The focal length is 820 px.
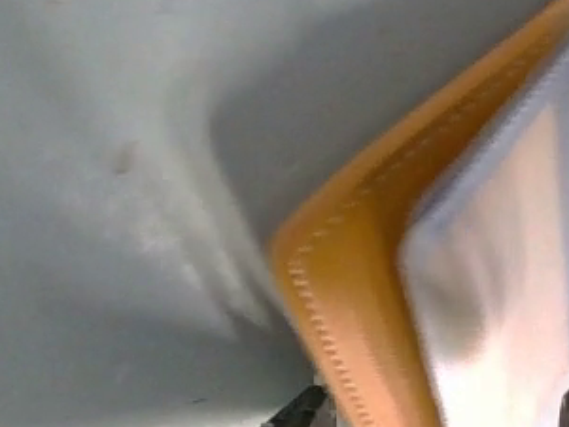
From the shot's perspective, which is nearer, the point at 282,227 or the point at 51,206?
the point at 51,206

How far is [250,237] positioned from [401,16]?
0.039m

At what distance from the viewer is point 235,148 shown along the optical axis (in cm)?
11.4

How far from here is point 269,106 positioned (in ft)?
0.374

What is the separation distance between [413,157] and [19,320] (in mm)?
60

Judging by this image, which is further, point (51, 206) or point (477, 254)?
point (477, 254)

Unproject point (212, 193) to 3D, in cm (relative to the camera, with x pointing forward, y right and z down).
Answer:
(11.6, -0.9, -0.2)

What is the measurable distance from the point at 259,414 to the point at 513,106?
6.9 cm

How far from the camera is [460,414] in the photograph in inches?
6.40

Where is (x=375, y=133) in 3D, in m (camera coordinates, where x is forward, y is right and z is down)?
(0.128, 0.014, -0.012)

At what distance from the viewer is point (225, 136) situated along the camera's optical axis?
0.113 metres

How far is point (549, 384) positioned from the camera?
0.629 ft

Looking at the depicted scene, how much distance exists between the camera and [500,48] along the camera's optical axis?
13.2 cm

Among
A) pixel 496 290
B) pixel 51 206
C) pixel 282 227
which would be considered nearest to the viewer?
pixel 51 206

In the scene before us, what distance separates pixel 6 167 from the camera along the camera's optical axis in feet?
0.324

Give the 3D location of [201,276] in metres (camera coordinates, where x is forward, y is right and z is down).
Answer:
(0.122, -0.011, 0.009)

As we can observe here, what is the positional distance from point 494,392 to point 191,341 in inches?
2.93

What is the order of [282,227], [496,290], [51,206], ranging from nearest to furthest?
[51,206]
[282,227]
[496,290]

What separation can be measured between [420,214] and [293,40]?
34 mm

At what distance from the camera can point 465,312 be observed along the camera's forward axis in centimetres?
14.4

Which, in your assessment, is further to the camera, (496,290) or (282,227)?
(496,290)

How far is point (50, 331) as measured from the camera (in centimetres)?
11.2

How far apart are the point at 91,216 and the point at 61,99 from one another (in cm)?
1.6
